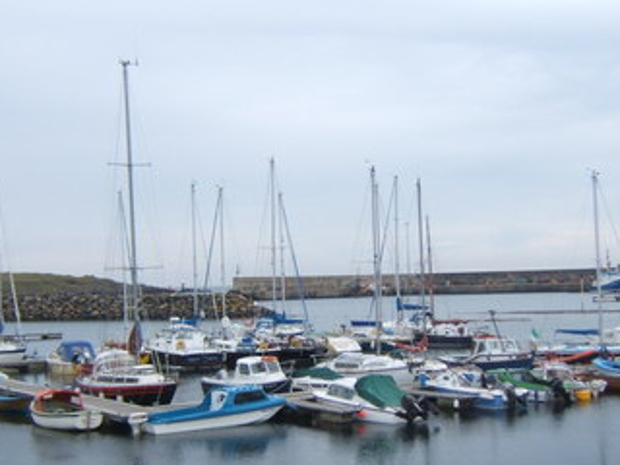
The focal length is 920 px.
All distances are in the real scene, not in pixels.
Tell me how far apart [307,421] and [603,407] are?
12.7m

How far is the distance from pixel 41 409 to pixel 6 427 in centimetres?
248

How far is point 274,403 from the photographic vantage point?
34645 mm

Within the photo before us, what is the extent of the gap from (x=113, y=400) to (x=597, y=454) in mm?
19828

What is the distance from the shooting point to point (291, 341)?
2374 inches

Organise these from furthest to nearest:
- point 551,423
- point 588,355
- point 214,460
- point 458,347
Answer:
point 458,347, point 588,355, point 551,423, point 214,460

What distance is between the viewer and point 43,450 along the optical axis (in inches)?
1235

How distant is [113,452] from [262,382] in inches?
387

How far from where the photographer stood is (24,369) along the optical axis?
196 ft

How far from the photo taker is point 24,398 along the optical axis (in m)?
41.4

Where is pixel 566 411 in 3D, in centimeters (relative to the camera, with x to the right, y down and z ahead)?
(1059, 743, 3743)

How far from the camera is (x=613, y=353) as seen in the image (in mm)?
51973

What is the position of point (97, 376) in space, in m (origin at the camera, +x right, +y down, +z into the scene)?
(-9.32, 6.38, 40.03)

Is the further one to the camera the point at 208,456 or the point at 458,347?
the point at 458,347

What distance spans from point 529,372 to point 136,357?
19.9m

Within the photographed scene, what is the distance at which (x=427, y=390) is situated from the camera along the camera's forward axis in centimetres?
3860

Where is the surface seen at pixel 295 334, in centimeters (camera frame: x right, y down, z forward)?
(-107, 756, 6717)

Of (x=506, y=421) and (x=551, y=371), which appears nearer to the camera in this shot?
(x=506, y=421)

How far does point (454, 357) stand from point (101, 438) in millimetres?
26927

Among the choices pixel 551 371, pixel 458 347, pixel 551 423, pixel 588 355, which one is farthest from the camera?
pixel 458 347

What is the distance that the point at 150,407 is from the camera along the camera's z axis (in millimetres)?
35285

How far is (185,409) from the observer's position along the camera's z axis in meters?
33.8

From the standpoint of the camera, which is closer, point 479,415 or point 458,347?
point 479,415
